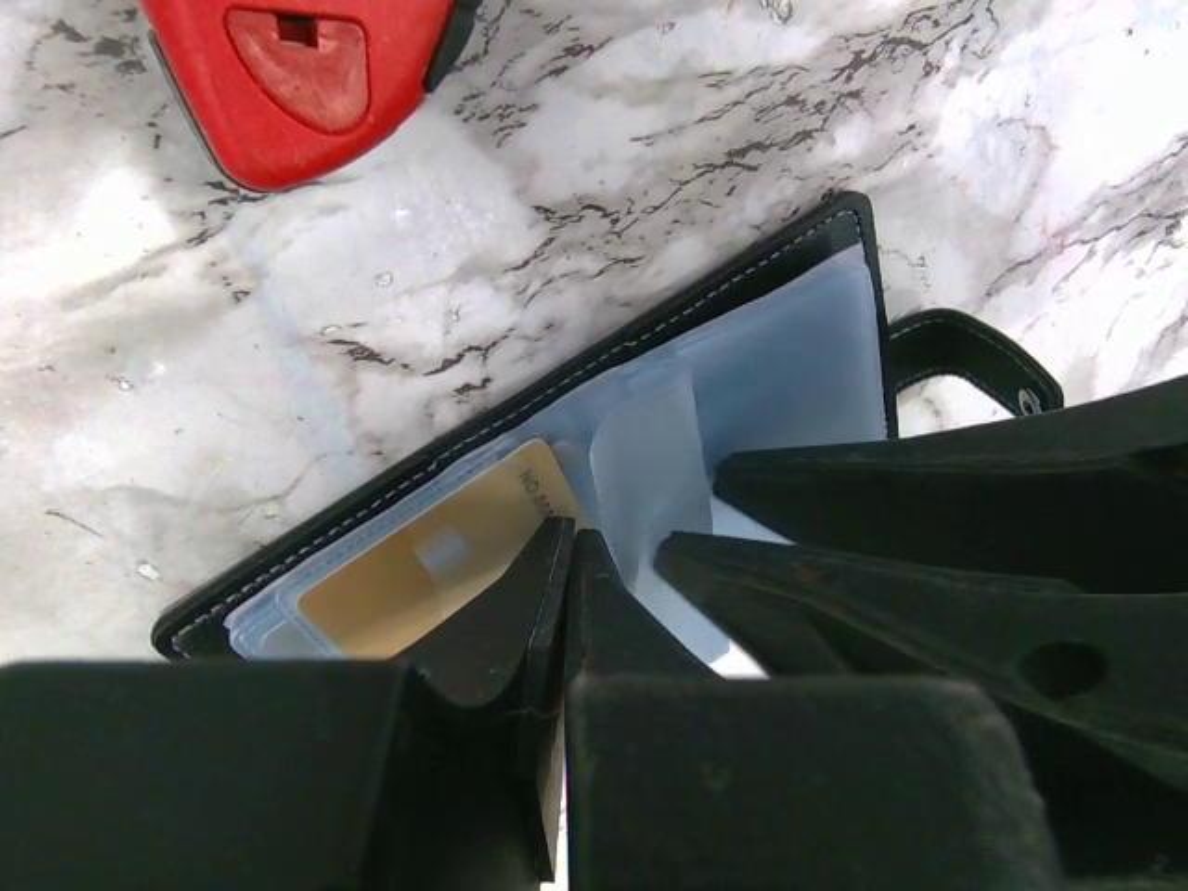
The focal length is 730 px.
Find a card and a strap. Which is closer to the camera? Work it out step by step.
Card: at (435, 565), depth: about 13.9 cm
Strap: at (934, 342), depth: about 17.5 cm
Compare the depths: 13.9 < 17.5
Answer: card
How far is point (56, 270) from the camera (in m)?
0.096
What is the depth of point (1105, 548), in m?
0.113
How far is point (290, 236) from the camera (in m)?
0.106
